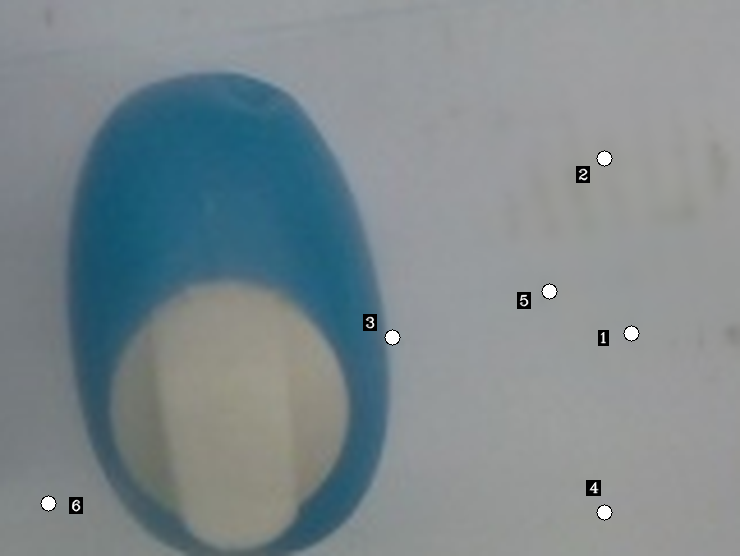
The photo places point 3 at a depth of 12.8 in.
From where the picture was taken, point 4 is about 13.7 in away.
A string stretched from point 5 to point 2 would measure 1.8 in.
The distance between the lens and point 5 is 13.0 in.
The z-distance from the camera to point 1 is 13.3 in.
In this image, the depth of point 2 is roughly 13.0 in.
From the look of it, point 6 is 12.6 in from the camera.
